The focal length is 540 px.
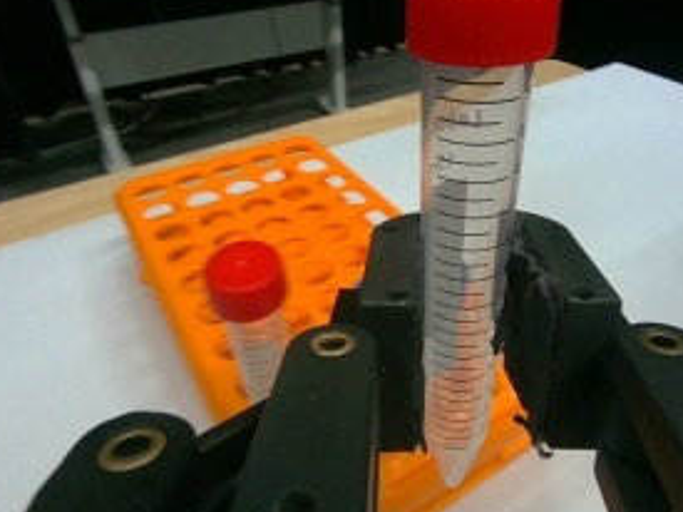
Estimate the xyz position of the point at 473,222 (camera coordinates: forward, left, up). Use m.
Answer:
(0.076, -0.019, 0.005)

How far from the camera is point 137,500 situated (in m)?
0.055

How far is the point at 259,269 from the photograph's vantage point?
0.142m

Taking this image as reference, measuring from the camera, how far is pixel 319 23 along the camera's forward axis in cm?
180.0

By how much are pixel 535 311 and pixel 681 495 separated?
3.4cm

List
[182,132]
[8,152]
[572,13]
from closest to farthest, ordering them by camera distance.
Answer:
[572,13] < [8,152] < [182,132]

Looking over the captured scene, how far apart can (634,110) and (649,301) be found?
282mm

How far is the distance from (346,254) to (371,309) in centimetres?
19.0

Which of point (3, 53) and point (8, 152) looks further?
point (3, 53)

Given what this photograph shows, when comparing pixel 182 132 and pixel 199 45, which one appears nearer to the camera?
pixel 199 45

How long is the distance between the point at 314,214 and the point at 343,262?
0.044 metres

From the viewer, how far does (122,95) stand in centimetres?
206.9

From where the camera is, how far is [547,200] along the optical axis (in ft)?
1.235

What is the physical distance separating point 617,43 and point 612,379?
4.210 feet

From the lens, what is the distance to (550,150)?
0.433 meters

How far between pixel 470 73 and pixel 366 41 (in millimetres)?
2503

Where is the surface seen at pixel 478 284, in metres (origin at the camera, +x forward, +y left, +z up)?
(0.083, -0.021, -0.004)

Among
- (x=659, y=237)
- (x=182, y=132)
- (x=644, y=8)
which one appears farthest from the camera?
(x=182, y=132)

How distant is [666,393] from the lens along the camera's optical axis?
5.7 cm

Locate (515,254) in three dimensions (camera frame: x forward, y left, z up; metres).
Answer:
(0.086, -0.029, 0.000)

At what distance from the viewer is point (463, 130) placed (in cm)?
6.8

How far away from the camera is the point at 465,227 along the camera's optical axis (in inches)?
3.00

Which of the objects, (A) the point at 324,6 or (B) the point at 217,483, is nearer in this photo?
(B) the point at 217,483
